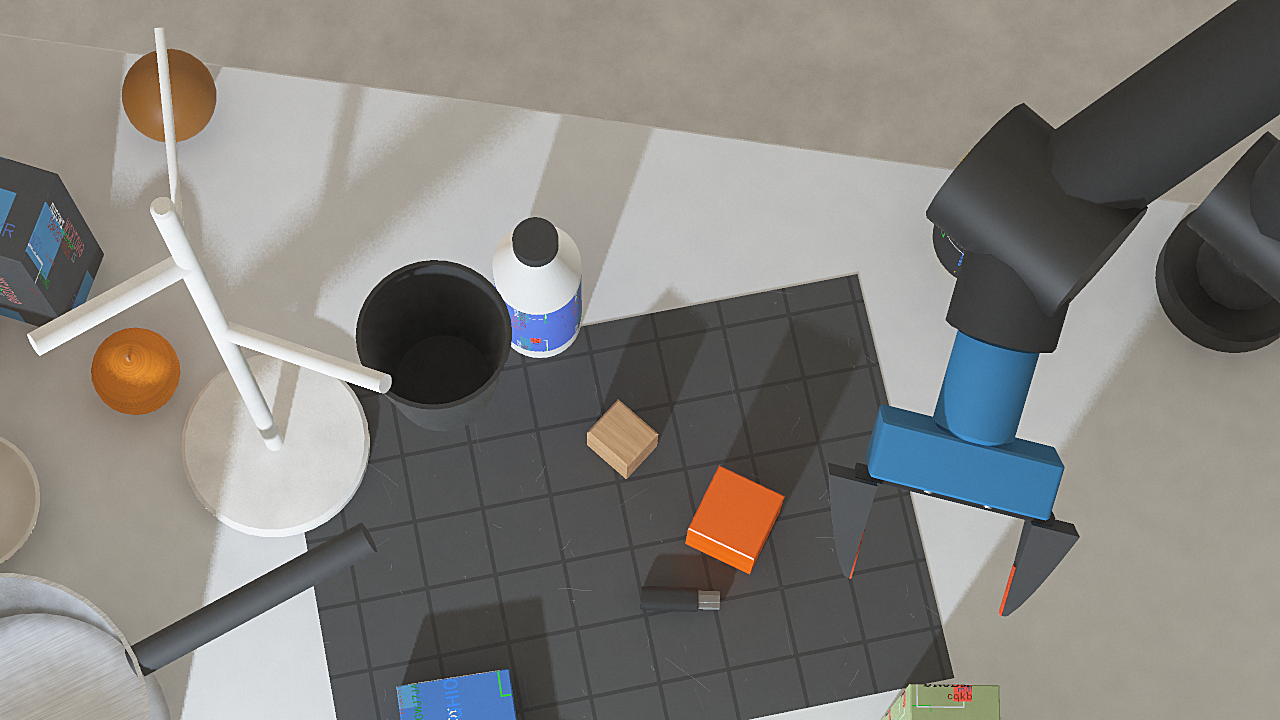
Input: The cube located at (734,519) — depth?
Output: about 1.72 meters
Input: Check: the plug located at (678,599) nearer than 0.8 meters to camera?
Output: no
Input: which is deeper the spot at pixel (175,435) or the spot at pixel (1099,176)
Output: the spot at pixel (175,435)
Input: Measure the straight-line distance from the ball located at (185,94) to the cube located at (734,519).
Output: about 0.49 meters
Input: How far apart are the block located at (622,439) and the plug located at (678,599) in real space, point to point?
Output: about 0.12 meters
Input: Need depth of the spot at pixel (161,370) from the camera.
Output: about 1.74 meters
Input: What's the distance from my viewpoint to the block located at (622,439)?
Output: about 1.74 meters
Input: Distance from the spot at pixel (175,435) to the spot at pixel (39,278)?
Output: about 0.16 meters
